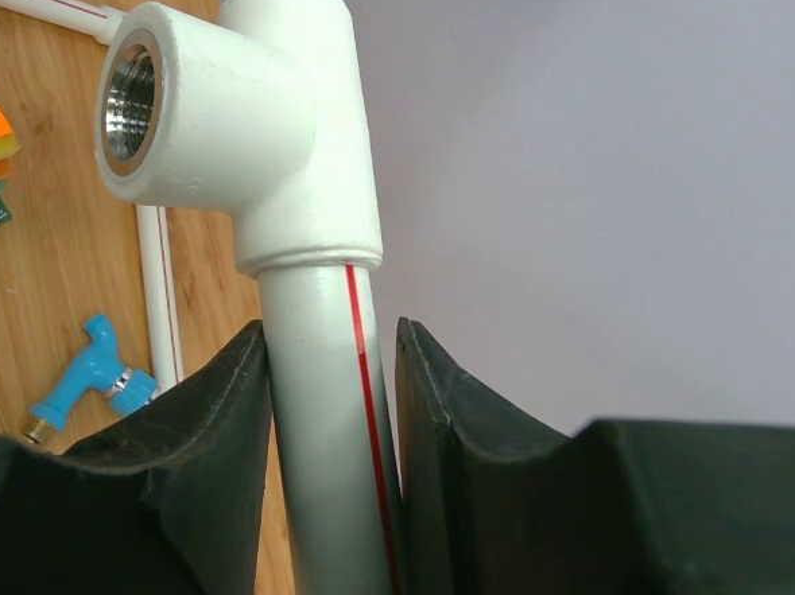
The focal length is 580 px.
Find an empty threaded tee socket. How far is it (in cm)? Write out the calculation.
Pixel: (130, 98)
Opposite edges: (126, 161), (136, 44)
Span in pixels = √((136 − 126)² + (161 − 44)²) = 117 px
Physical span ≈ 2.2 cm
Distance = focal length × physical span / span in pixels = 580 × 2.2 / 117 = 10.9 cm
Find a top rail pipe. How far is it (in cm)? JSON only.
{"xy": [328, 393], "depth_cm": 11.5}
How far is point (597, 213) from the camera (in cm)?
47.8
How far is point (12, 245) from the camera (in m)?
0.449
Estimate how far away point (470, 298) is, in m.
0.561
